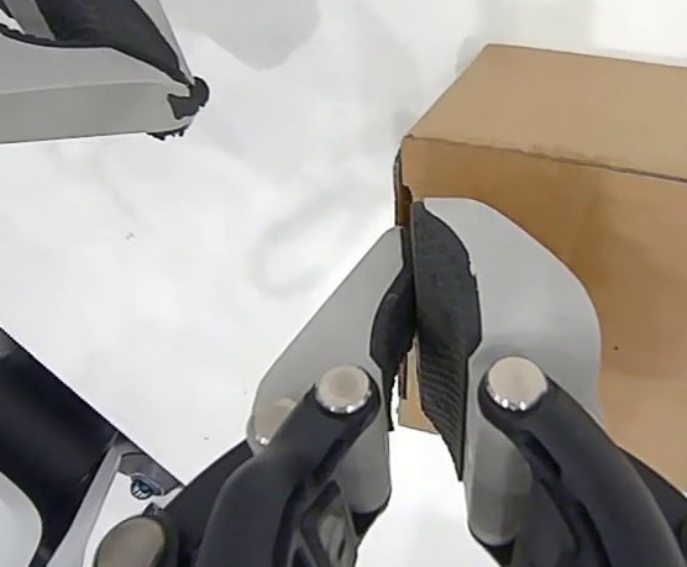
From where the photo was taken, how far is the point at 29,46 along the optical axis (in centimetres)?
13.2

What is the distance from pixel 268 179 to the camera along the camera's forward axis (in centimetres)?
24.1

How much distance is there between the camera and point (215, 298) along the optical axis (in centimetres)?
29.0

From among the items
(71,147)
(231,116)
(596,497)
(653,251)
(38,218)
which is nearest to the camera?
(596,497)

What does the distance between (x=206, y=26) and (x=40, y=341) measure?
22.1cm

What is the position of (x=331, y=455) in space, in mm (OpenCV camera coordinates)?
(-2, 22, 79)

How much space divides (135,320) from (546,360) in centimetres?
27.2

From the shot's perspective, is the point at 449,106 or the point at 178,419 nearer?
the point at 449,106

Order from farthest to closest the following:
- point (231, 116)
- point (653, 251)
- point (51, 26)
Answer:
1. point (231, 116)
2. point (51, 26)
3. point (653, 251)

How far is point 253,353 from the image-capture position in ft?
0.989

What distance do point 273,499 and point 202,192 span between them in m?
0.202

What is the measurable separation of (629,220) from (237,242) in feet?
0.635

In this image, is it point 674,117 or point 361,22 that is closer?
point 674,117

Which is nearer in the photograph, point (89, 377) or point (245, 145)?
point (245, 145)

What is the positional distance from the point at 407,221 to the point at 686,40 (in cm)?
10.8

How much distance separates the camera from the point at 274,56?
0.690 feet

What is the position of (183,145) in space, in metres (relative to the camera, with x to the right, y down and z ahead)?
(-0.064, -0.055, 0.248)

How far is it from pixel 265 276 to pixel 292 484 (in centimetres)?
20.0

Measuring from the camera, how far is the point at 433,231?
10.2cm

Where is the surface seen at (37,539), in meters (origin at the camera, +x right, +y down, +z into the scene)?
(-0.203, 0.170, 0.446)

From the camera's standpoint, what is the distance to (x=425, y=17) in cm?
18.2

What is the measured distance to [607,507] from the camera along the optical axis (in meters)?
0.065

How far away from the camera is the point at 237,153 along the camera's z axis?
240 mm
